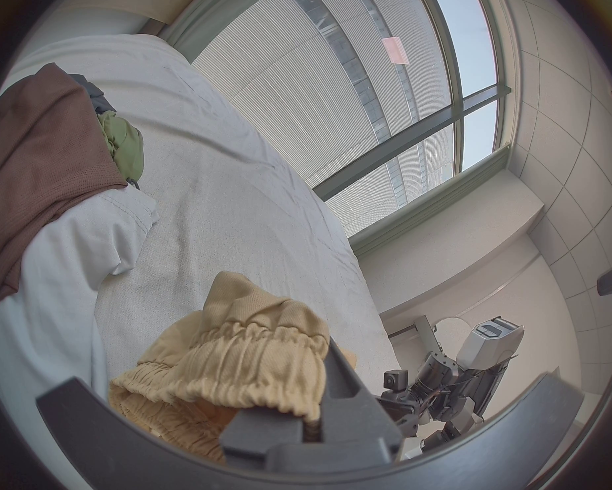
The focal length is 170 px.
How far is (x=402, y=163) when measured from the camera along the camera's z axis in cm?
137.0

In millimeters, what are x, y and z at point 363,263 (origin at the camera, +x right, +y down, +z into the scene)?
(745, 233, 2132)

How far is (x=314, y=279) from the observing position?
1.690 ft

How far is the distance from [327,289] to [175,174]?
0.505 meters

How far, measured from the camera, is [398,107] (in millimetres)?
1011

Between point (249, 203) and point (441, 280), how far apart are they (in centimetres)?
213.3

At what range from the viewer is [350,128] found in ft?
3.630

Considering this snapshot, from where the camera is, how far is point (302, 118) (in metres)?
0.976

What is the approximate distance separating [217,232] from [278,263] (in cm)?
16.2

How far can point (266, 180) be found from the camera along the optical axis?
576mm

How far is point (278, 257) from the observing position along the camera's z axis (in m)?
0.407

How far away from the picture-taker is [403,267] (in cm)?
187.7

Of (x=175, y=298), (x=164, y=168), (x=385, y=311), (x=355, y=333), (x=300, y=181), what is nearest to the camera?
(x=175, y=298)

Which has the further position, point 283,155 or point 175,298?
point 283,155

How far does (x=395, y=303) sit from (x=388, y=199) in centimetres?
118.6

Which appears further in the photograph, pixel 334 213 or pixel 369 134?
pixel 334 213

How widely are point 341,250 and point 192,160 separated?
2.969 ft

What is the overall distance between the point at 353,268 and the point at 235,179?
0.919 metres

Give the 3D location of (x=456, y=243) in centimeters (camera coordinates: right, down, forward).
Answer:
(177.3, -1.2, 161.0)

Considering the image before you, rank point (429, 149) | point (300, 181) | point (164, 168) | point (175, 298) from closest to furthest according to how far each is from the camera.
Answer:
point (175, 298) < point (164, 168) < point (300, 181) < point (429, 149)

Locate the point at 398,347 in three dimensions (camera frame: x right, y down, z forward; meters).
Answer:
(1.314, 1.460, 2.041)

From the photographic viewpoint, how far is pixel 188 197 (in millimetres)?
252

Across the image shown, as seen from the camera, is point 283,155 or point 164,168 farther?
point 283,155
